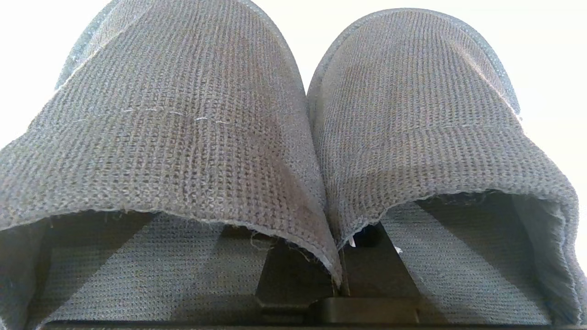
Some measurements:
From this vantage point, how far off is pixel 534,132?
1) 0.29 metres
2) 0.51 metres
Answer: 2
How far is pixel 485,26 from me, looking through this camera?
1) 0.32 metres
2) 0.22 metres
3) 0.47 metres
Answer: 3
Along the viewing direction, how far away is pixel 504,46?
1) 0.23 metres
2) 0.48 metres
3) 0.11 metres
Answer: 2
